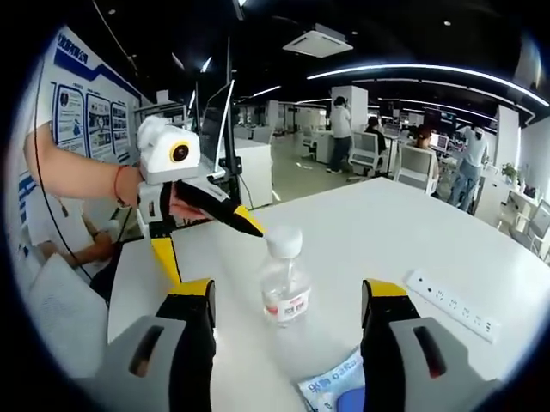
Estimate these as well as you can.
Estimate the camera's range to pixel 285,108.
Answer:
15.4 ft
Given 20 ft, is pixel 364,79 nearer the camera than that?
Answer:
Yes
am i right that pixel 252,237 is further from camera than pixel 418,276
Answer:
Yes
